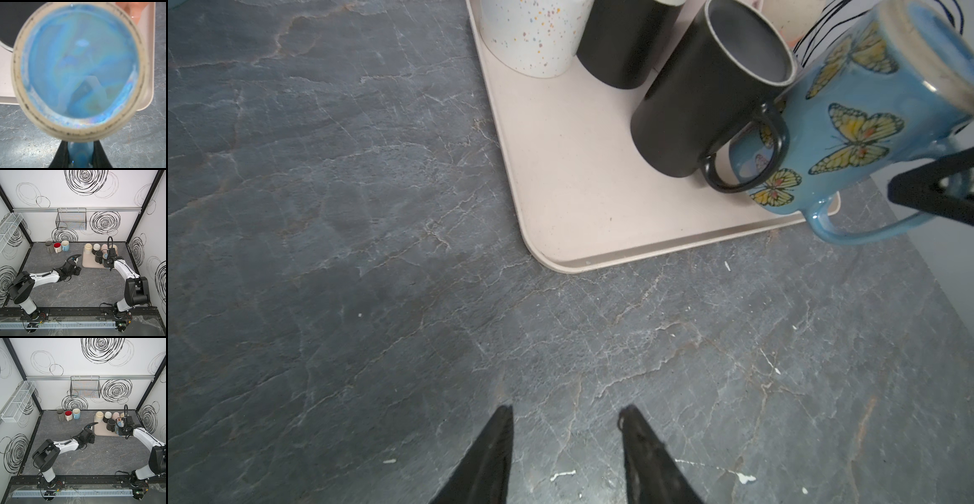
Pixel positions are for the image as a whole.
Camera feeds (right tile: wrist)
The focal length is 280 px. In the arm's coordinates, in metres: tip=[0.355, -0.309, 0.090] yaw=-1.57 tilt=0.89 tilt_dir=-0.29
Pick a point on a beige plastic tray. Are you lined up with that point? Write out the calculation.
Beige plastic tray: at (573, 174)
Where the gripper would land, going straight down: (518, 401)
Offset right in the picture ≈ 0.034 m
Offset up in the picture ≈ 0.155 m
Picture right, in the arm's axes = (cos(yaw), sin(yaw)) = (cos(-1.57), sin(-1.57)) = (0.001, -1.000)
Picture up, in the arm's axes = (-sin(yaw), cos(yaw)) = (1.000, 0.001)
Move = offset right × picture right + offset up × picture up = 0.034 × (0.001, -1.000) + 0.155 × (1.000, 0.001) = (0.155, -0.034) m
Goal = tip + move = (0.355, -0.309) + (0.155, -0.034) = (0.510, -0.343) m
Length of the move = √(0.155² + (-0.034)²) = 0.159 m
Lined up (within 0.02 m)? 0.159 ≥ 0.02, so no
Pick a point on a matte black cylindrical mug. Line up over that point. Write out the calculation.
Matte black cylindrical mug: at (691, 100)
Where the gripper would land, going straight down: (518, 401)
Offset right in the picture ≈ 0.103 m
Offset up in the picture ≈ 0.188 m
Picture right, in the arm's axes = (cos(yaw), sin(yaw)) = (cos(-1.57), sin(-1.57)) = (0.001, -1.000)
Picture up, in the arm's axes = (-sin(yaw), cos(yaw)) = (1.000, 0.001)
Move = offset right × picture right + offset up × picture up = 0.103 × (0.001, -1.000) + 0.188 × (1.000, 0.001) = (0.188, -0.103) m
Goal = tip + move = (0.355, -0.309) + (0.188, -0.103) = (0.543, -0.412) m
Length of the move = √(0.188² + (-0.103)²) = 0.214 m
Lined up to begin with (within 0.02 m)? 0.214 ≥ 0.02, so no
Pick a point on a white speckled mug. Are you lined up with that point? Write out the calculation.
White speckled mug: at (530, 39)
Where the gripper would land, going straight down: (518, 401)
Offset right in the picture ≈ -0.012 m (measured in the arm's xy plane; from this camera angle, the point appears right of the landing spot)
Offset up in the picture ≈ 0.242 m
Picture right, in the arm's axes = (cos(yaw), sin(yaw)) = (cos(-1.57), sin(-1.57)) = (0.001, -1.000)
Picture up, in the arm's axes = (-sin(yaw), cos(yaw)) = (1.000, 0.001)
Move = offset right × picture right + offset up × picture up = -0.012 × (0.001, -1.000) + 0.242 × (1.000, 0.001) = (0.242, 0.012) m
Goal = tip + move = (0.355, -0.309) + (0.242, 0.012) = (0.597, -0.297) m
Length of the move = √(0.242² + 0.012²) = 0.242 m
Lined up (within 0.02 m)? 0.242 ≥ 0.02, so no
